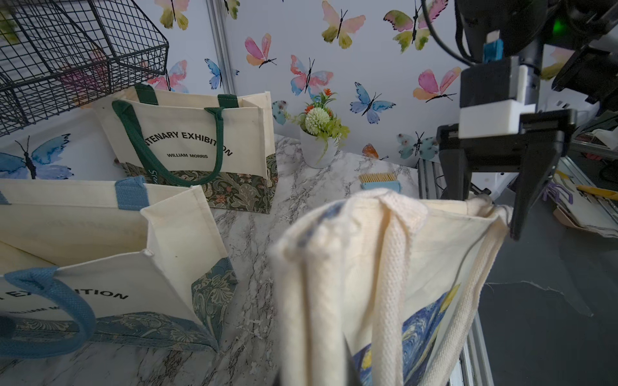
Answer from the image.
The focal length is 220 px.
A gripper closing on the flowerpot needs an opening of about 101 mm.
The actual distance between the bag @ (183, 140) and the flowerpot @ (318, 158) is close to 347 mm.
